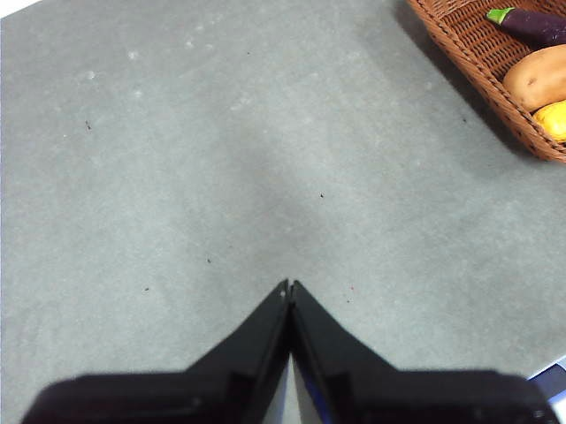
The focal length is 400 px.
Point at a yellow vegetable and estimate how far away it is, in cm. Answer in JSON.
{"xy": [535, 81], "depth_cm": 42.2}
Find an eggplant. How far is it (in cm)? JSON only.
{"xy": [539, 30], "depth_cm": 46.6}
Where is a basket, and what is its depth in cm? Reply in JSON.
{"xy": [480, 49], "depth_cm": 49.6}
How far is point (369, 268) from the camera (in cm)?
42.0
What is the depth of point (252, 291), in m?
0.424
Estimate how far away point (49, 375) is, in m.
0.416
